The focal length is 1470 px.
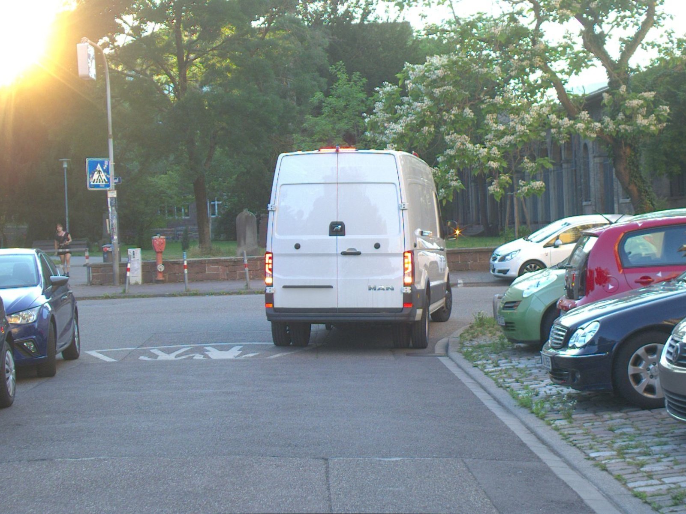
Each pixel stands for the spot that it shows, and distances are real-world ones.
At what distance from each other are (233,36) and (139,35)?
356 cm

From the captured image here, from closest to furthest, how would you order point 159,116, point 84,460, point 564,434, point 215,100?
point 84,460 < point 564,434 < point 215,100 < point 159,116

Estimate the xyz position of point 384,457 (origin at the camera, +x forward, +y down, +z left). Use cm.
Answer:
(1032, 140, -29)

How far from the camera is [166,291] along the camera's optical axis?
3662cm

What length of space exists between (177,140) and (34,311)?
3940 centimetres

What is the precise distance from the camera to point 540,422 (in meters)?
12.3

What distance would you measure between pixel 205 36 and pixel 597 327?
145 feet

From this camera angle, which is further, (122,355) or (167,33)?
(167,33)

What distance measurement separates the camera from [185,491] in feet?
29.3

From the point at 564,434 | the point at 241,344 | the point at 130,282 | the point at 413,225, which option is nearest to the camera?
the point at 564,434

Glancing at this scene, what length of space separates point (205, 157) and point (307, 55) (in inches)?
243

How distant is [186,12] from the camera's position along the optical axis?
5388 centimetres

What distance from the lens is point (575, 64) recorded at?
1567 inches

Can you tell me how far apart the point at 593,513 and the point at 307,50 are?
4897 centimetres

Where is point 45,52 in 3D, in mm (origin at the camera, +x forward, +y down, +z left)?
(54906, -7601, 11161)

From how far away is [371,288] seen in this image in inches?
715

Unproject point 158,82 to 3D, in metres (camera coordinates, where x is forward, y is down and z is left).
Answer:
(55.30, -6.53, 6.96)

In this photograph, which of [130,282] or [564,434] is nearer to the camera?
[564,434]

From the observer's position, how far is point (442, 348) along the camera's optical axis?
19.9 meters

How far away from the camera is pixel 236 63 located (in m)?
64.6

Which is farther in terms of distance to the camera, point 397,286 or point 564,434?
point 397,286

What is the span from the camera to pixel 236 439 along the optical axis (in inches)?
438

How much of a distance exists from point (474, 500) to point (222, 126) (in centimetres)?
4517
